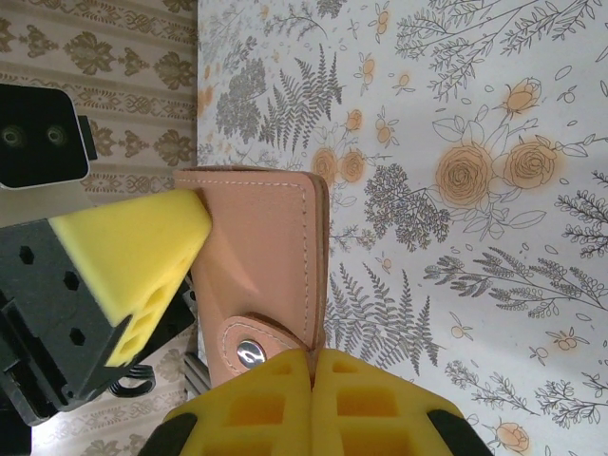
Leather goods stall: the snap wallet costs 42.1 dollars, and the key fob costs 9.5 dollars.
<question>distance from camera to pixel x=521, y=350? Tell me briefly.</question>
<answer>It's 21.4 centimeters away.</answer>
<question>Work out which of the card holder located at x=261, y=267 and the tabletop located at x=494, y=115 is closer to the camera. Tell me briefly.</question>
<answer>I'd say the card holder.</answer>
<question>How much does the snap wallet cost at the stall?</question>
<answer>42.1 dollars</answer>
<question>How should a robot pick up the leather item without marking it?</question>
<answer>Grip it gently by its edges</answer>
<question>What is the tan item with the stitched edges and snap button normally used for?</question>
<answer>Holding cards or money</answer>
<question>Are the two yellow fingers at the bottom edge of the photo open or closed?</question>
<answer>The gripper is closed, with its yellow fingers touching.</answer>
